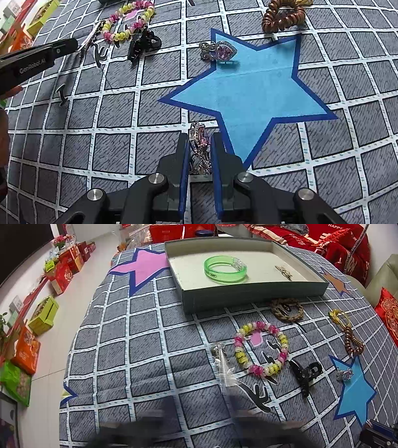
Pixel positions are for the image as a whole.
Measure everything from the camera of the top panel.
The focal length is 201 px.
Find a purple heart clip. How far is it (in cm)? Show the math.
Location: (220, 52)
Endpoints: (217, 41), (217, 61)
Size in pixels = 61 - 41 = 20 px
Real size: about 1.7 cm
Distance from the camera = focal length * real size / size in pixels = 201 * 1.7 / 20 = 17.1 cm
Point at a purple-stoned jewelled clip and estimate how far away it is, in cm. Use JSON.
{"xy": [199, 137], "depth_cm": 13.4}
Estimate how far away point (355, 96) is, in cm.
13.0
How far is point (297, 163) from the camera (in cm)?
11.9
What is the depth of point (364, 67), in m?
0.139
